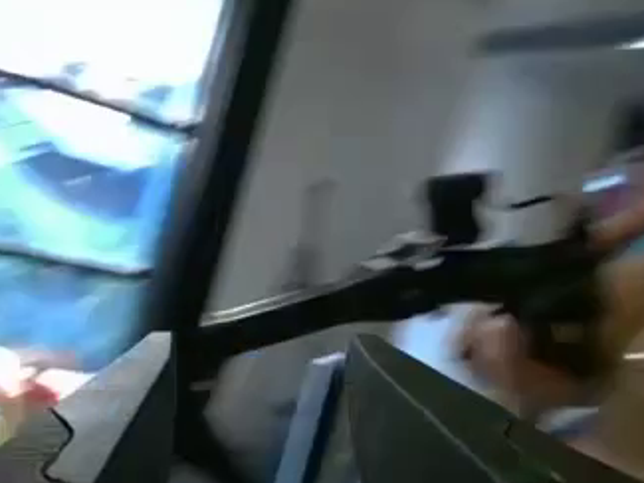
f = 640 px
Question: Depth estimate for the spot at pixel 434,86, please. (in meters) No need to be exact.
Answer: Roughly 3.29 meters.

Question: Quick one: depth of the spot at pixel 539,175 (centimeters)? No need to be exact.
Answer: Roughly 326 centimeters.

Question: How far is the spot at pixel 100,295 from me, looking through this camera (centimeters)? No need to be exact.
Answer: Roughly 296 centimeters.

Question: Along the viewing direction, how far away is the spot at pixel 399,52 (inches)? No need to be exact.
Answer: Roughly 125 inches.

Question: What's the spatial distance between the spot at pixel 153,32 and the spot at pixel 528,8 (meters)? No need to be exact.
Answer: Roughly 1.74 meters.

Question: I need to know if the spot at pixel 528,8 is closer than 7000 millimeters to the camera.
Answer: Yes.

